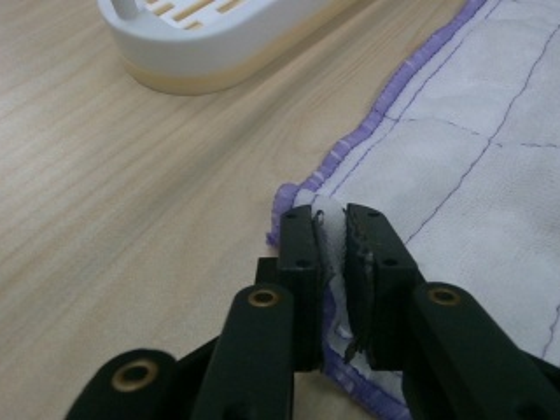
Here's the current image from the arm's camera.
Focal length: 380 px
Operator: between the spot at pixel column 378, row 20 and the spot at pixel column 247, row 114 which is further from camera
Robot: the spot at pixel column 378, row 20
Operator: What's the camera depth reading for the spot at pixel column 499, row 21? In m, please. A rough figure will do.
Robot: 0.17 meters
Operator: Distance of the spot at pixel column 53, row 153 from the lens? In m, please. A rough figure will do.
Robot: 0.14 meters
